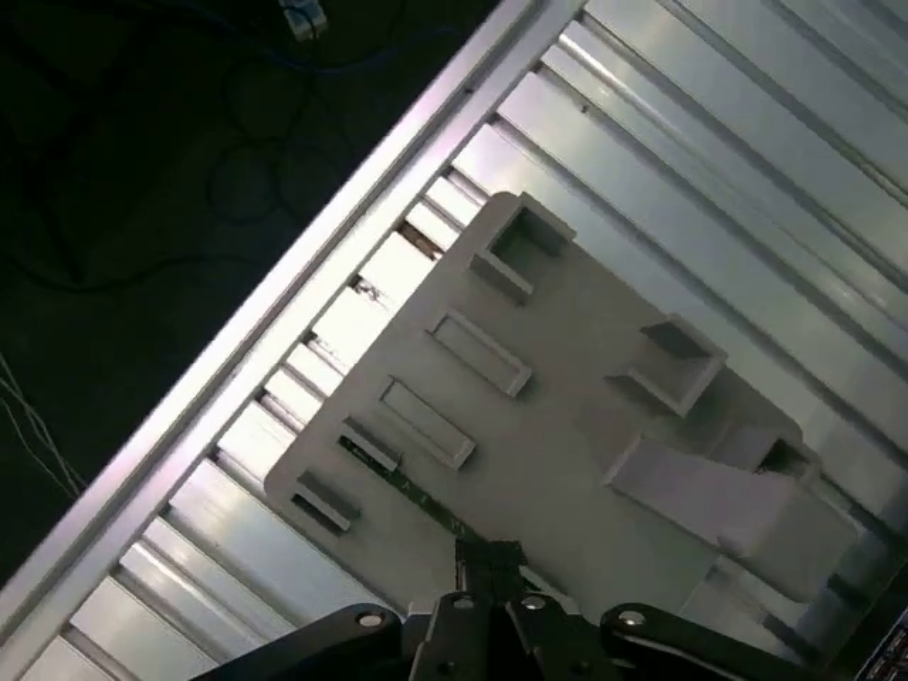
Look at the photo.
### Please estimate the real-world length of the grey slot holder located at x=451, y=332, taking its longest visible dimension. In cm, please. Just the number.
5.5

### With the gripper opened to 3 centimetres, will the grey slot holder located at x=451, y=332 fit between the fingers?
Yes

